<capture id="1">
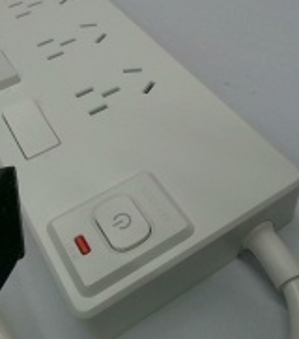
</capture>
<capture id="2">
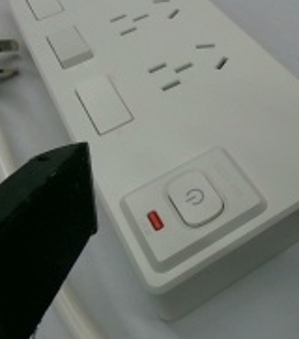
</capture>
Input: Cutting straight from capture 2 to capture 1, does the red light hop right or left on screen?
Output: Left.
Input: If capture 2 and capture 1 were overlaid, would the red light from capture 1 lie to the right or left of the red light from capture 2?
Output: Left.
